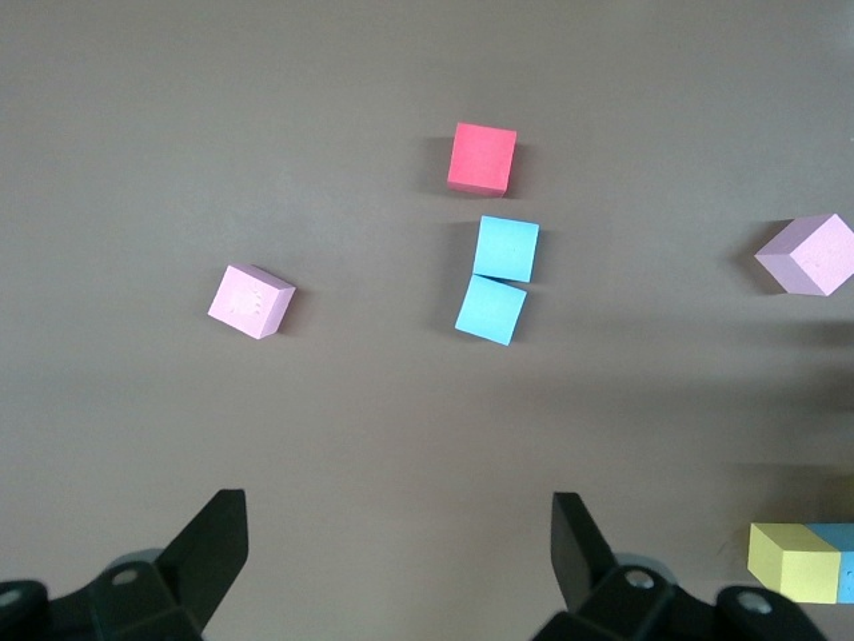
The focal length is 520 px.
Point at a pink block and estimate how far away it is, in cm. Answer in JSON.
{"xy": [482, 156], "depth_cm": 52.7}
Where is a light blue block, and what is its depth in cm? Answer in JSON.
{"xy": [490, 310], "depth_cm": 54.5}
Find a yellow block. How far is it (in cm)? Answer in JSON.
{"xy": [795, 564], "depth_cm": 56.2}
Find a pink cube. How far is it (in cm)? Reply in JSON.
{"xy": [250, 301], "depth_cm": 55.7}
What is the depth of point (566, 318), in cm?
60.2
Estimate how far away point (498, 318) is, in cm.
54.6
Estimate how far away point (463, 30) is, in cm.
56.9
